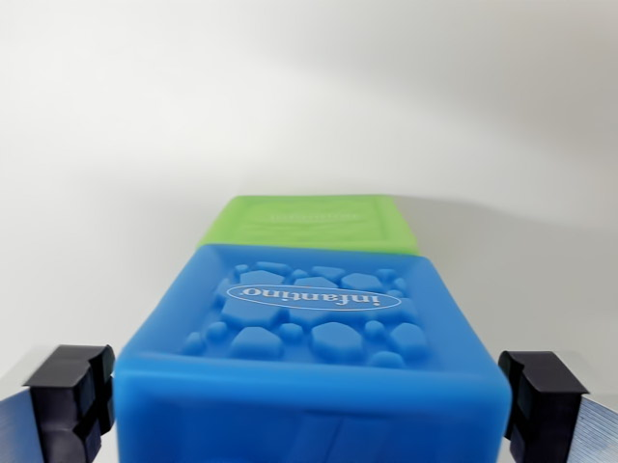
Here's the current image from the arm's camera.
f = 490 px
Operator: How far into the scene is the surface at [210, 290], counting from the camera?
[A] 19.6 centimetres [B] 9.2 centimetres
Robot: [B]
Operator: Which sits further from the lens, the surface at [147, 403] or the surface at [217, 149]?
[A] the surface at [217, 149] [B] the surface at [147, 403]
Robot: [A]
Operator: Estimate the depth separation of the surface at [575, 286] relative to the surface at [260, 387].
[A] 10.4 centimetres [B] 6.3 centimetres [C] 3.8 centimetres
Robot: [A]
